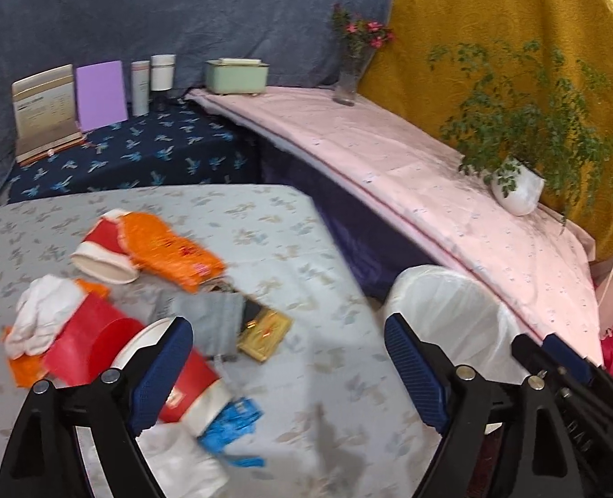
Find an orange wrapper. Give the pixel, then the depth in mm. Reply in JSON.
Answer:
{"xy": [169, 250], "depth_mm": 269}

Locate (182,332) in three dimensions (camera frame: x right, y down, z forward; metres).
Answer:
(-0.047, 0.033, 0.096)

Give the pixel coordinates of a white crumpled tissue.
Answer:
(45, 318)

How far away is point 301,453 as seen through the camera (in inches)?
7.34

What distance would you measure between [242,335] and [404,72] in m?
1.122

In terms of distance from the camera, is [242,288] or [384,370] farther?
[242,288]

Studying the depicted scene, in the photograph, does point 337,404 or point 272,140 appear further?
point 272,140

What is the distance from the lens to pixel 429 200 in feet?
1.649

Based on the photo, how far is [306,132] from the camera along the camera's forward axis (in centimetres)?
57.8

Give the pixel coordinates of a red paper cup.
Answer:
[181, 383]

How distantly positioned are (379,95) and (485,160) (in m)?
0.669

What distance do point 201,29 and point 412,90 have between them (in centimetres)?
82.7

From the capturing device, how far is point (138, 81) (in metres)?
0.639

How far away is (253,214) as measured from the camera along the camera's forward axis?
1.320 feet

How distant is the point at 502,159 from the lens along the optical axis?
22.60 inches

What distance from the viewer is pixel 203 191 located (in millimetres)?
417

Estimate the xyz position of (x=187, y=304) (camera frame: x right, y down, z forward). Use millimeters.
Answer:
(-118, 56, 255)

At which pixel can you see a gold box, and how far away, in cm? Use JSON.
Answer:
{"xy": [264, 339], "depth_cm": 24.8}

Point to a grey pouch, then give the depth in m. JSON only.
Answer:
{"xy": [205, 322], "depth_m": 0.243}

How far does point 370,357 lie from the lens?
0.871ft

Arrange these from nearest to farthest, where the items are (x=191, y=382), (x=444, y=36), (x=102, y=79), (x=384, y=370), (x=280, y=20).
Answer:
(x=191, y=382), (x=384, y=370), (x=102, y=79), (x=444, y=36), (x=280, y=20)

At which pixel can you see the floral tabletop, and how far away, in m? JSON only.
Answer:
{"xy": [286, 237], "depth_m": 0.382}

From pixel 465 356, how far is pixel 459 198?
348 mm
